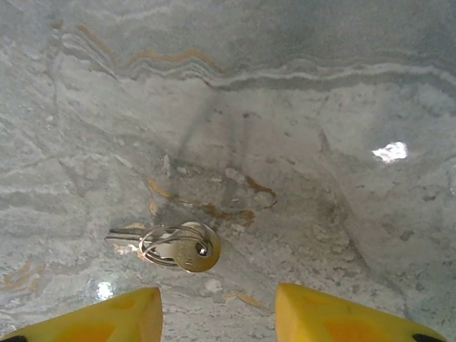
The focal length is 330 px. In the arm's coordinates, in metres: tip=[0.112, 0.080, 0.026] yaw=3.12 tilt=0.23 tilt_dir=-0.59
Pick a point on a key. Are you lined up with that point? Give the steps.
Key: at (182, 246)
Spot straight below the gripper: (230, 263)
Error right in the picture ≈ -0.015 m
Error up in the picture ≈ 0.007 m
Picture right, in the arm's axes = (cos(yaw), sin(yaw)) = (cos(3.12), sin(3.12)) = (-1.000, 0.022)
Picture up, in the arm's axes = (-sin(yaw), cos(yaw)) = (-0.022, -1.000)
Move = error right × picture right + error up × picture up = -0.015 × (-1.000, 0.022) + 0.007 × (-0.022, -1.000) = (0.015, -0.007) m
New position = tip + move = (0.112, 0.080) + (0.015, -0.007) = (0.127, 0.073) m
Distance to move = √(0.015² + (-0.007)²) = 0.017 m
Lined up (within 0.02 m)? 0.017 < 0.02, so yes
